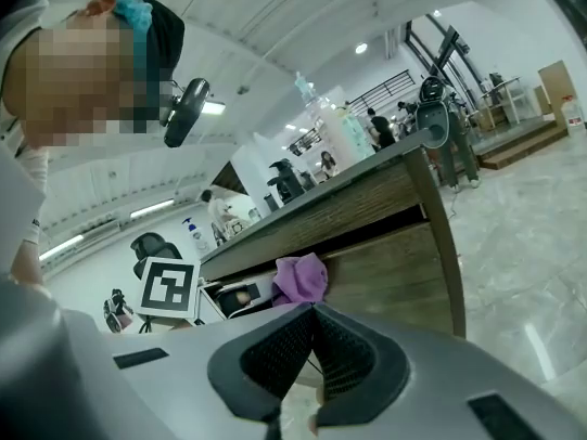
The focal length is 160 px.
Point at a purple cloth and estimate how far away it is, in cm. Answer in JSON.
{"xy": [301, 280], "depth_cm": 21.0}
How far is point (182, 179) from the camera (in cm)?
350.6
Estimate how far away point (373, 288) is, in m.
0.214
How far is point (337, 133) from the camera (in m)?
0.239
